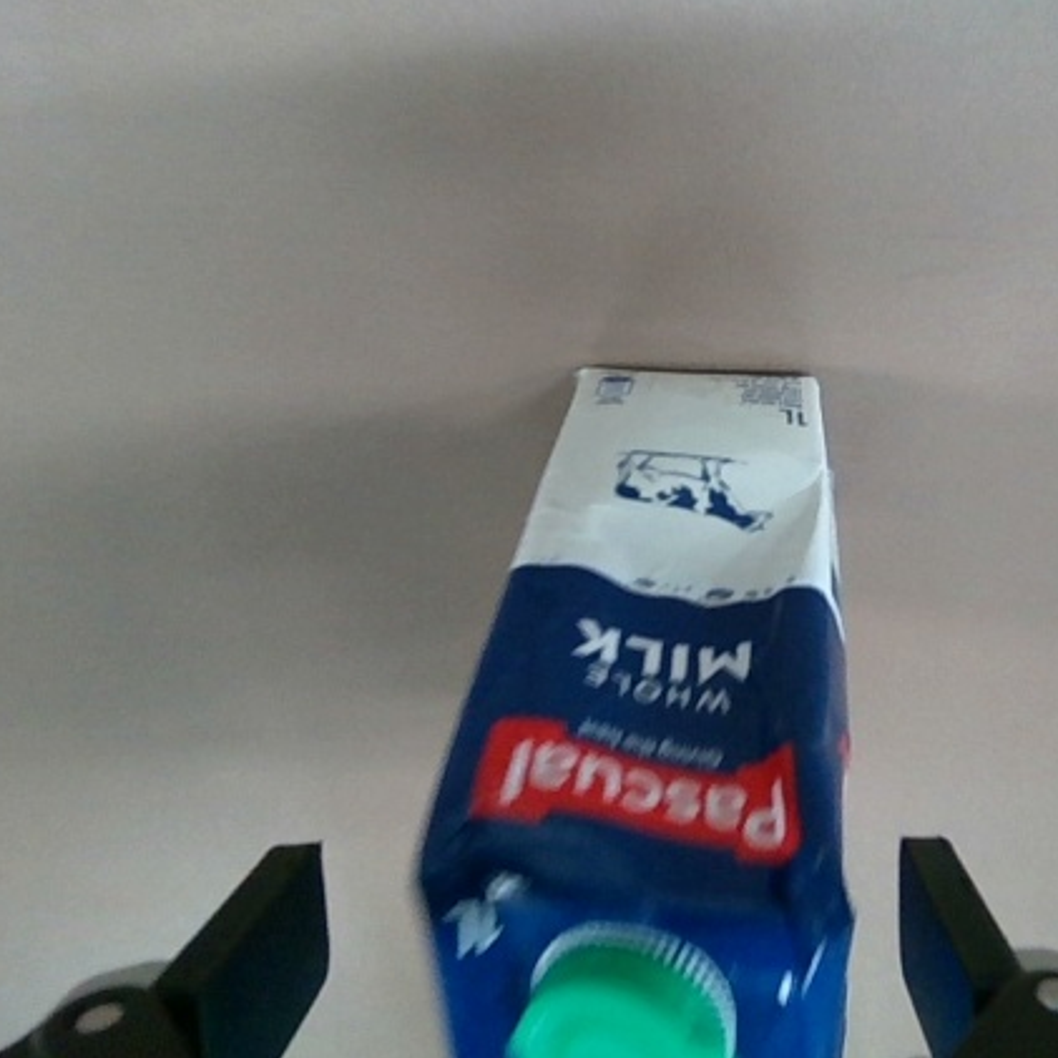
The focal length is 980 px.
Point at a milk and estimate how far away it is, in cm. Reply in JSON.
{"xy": [672, 727], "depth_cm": 18.0}
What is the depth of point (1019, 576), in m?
0.343
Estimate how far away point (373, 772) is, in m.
0.403
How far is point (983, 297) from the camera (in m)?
0.296
